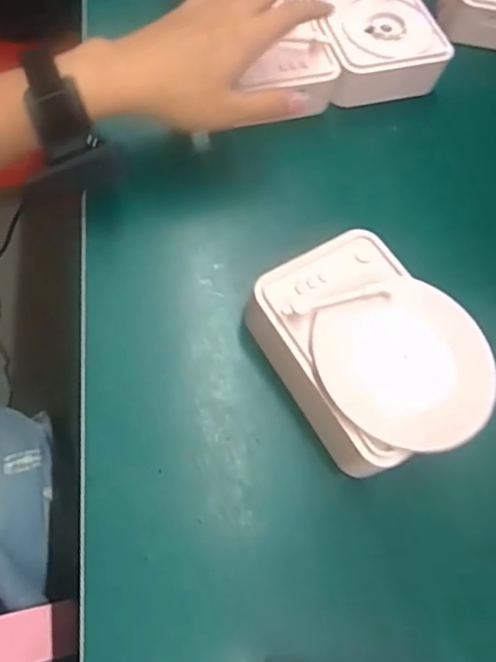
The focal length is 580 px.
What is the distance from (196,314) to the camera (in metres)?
0.40

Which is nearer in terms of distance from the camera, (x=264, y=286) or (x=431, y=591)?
(x=264, y=286)

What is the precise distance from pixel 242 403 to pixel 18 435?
0.20 metres

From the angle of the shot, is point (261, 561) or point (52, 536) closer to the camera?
point (261, 561)

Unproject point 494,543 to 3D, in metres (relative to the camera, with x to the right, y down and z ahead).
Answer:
(0.148, 0.126, 0.432)

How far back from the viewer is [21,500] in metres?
0.44

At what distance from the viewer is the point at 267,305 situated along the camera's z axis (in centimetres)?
36.6

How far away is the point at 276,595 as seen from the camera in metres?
0.36

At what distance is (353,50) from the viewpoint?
448mm

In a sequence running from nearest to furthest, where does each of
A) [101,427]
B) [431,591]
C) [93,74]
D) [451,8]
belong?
[93,74], [101,427], [431,591], [451,8]

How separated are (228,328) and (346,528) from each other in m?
0.14

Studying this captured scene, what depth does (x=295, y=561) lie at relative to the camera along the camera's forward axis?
0.37 m

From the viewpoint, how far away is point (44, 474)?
462mm

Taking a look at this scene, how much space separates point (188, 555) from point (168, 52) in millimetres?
302

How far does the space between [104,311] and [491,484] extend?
0.923 feet

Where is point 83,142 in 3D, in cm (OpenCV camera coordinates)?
(-11.1, -12.6, 35.8)

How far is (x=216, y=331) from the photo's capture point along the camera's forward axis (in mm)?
399

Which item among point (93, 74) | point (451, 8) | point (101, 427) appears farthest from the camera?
point (451, 8)

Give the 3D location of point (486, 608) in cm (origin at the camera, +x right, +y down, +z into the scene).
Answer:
(13.5, 15.8, 41.5)

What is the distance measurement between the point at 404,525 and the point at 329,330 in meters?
0.15

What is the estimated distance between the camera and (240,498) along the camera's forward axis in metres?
0.37

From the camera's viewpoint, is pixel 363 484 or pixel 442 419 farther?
pixel 363 484

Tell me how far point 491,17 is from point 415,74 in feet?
0.32
